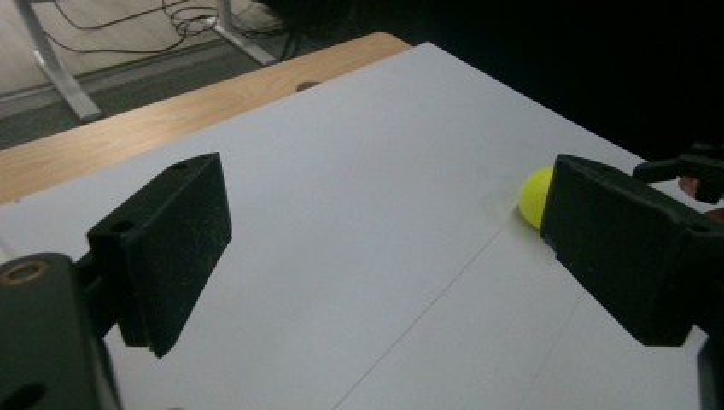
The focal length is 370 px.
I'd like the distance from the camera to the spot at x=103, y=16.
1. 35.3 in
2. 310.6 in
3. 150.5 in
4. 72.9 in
4
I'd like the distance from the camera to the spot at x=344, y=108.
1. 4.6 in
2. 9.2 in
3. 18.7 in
3
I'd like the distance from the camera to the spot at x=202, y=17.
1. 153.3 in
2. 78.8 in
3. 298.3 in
2
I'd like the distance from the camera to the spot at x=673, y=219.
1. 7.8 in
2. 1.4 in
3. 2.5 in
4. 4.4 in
3
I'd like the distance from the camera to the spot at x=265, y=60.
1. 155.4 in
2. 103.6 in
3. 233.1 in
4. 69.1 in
4
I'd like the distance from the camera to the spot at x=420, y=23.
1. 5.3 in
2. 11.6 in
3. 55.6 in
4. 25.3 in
3
